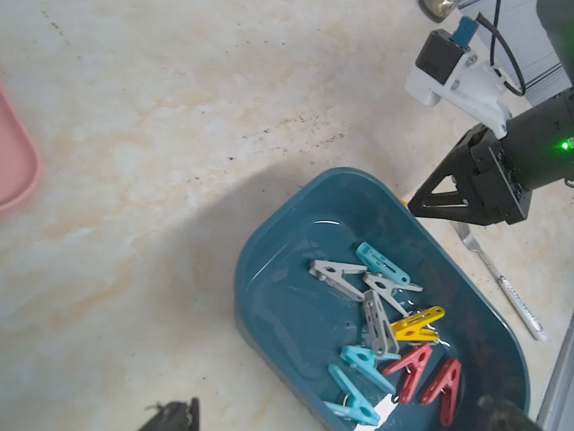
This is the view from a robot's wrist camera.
Camera-to-pixel (342, 302) range?
[A] 69 centimeters
[B] 44 centimeters
[C] 18 centimeters
[D] 28 centimeters
D
what is distance of pixel (77, 88) to the camera
[A] 27 centimeters
[B] 58 centimeters
A
Which sits closer to the camera, pixel (148, 316) or pixel (133, 47), in this frame?
[A] pixel (133, 47)
[B] pixel (148, 316)
B
